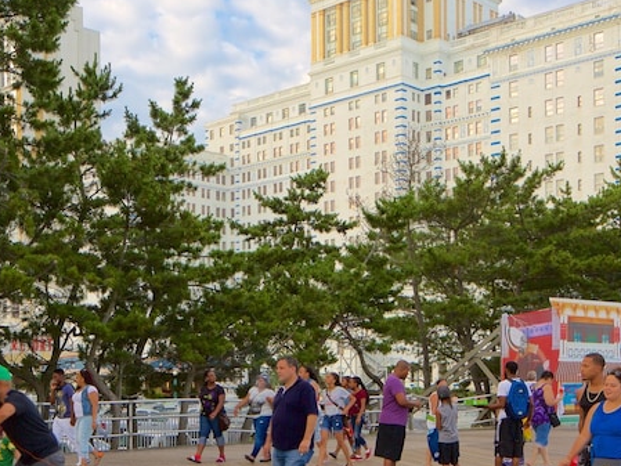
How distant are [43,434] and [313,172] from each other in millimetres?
25330

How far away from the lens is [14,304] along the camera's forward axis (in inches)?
1018

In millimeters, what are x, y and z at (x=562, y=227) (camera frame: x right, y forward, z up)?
(8642, 41414, 200)

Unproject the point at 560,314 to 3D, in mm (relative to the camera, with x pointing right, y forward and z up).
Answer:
(6288, 30353, -2054)

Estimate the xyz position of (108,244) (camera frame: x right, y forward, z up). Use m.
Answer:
(-4.43, 25.55, -0.25)

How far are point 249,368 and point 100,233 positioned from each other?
6880 millimetres

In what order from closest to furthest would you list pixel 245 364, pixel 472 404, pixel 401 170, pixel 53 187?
pixel 53 187 < pixel 245 364 < pixel 472 404 < pixel 401 170

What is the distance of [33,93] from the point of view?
24.8 metres

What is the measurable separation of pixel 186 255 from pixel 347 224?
298 inches

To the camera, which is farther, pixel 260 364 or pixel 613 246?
pixel 613 246

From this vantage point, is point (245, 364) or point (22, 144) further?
point (245, 364)

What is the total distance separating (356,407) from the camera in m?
20.8

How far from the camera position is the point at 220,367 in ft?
101

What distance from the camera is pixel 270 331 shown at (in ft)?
92.3

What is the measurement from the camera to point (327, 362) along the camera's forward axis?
104 feet

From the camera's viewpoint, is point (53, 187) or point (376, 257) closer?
point (53, 187)

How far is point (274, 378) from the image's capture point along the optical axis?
3378 centimetres

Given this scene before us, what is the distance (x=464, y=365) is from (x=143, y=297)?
1625 cm

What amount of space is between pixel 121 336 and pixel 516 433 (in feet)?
36.8

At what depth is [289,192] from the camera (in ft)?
110

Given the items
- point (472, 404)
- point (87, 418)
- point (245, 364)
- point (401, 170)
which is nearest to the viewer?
point (87, 418)

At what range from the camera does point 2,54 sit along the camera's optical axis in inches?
961

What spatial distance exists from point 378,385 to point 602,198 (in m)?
10.7
